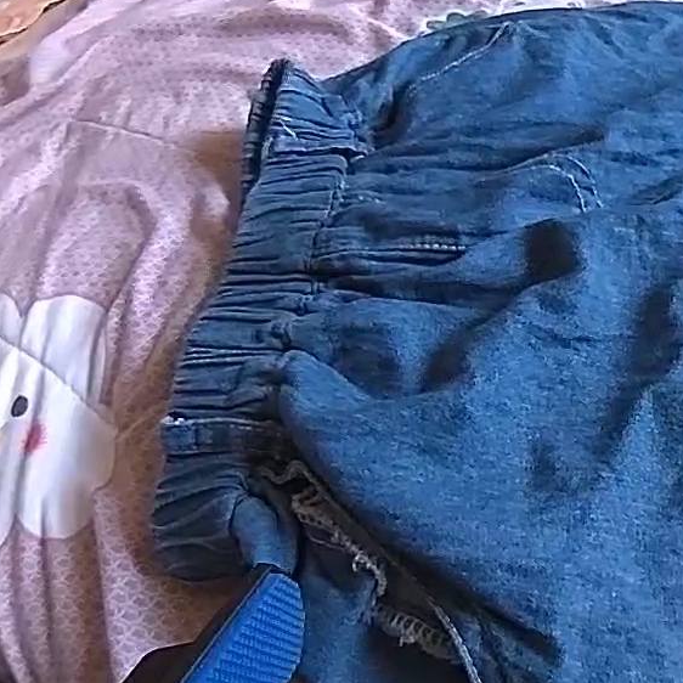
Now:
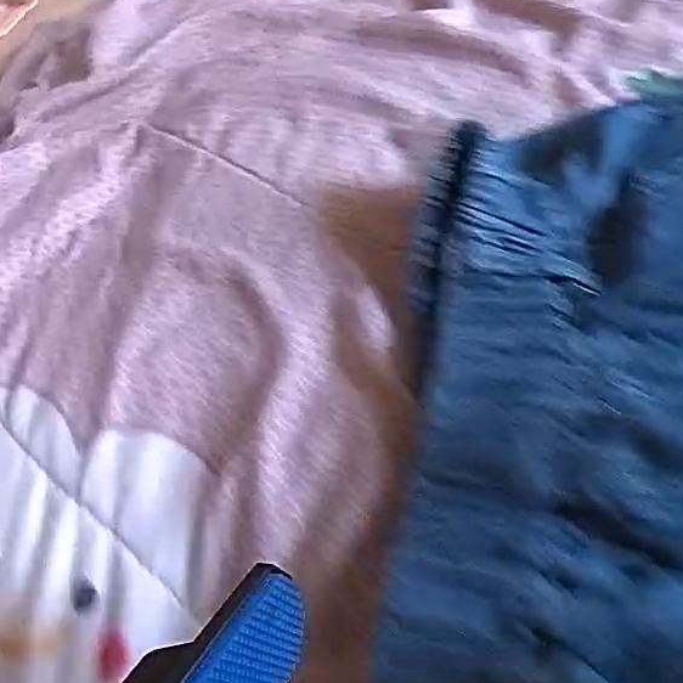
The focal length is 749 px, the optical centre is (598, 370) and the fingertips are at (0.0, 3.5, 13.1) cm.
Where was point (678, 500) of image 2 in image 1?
[390, 254]
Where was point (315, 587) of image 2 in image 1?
[158, 357]
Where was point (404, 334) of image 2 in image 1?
[235, 206]
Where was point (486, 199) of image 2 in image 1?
[289, 107]
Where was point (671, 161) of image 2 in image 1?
[443, 65]
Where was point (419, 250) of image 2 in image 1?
[245, 150]
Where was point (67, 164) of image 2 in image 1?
[17, 157]
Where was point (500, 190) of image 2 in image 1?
[301, 100]
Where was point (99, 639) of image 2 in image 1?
[26, 429]
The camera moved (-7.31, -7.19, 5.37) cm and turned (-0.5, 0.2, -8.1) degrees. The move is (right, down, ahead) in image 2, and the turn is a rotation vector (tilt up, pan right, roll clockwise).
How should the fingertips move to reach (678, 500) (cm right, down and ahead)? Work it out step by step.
Match in image 1: (390, 254)
Lens distortion: small
With the camera's turn undone = (390, 254) rotated by (0.5, -0.2, 8.1) degrees = (406, 219)
Shift in y = 219 - 500 = -281 px
Pixels from centre = 219 - 370 = -151 px
Depth = (focal length · move down - pixels from centre · move ahead) / shift = (749 · (-7.19) - (-151) · 5.37) / (-281) = (-5385.31 - (-810.87)) / (-281) = -4574.44 / (-281) = 16.3 cm
Right of the camera = (x - centre x) · depth / focal length = (678 - 598) · 16.3 / 749 = 1.7 cm
Down from the camera = (y - centre y) · depth / focal length = (500 - 370) · 16.3 / 749 = 2.8 cm
Offset = (right, down, depth) - fingertips = (1.7, 2.8, 16.3) - (0.0, 3.5, 13.1) = (1.7, -0.7, 3.2) cm
Would closing now pinch that exact spot? no
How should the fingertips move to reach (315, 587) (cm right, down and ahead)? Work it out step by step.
Match in image 1: (158, 357)
Lens distortion: too large to triangulate
Depth ≈ 15.3 cm
Right of the camera ≈ -6.3 cm
Down from the camera ≈ 4.8 cm
Offset = (right, down, depth) - fingertips = (-6.3, 4.8, 15.3) - (0.0, 3.5, 13.1) = (-6.3, 1.3, 2.2) cm
Would closing now pinch that exact spot? no
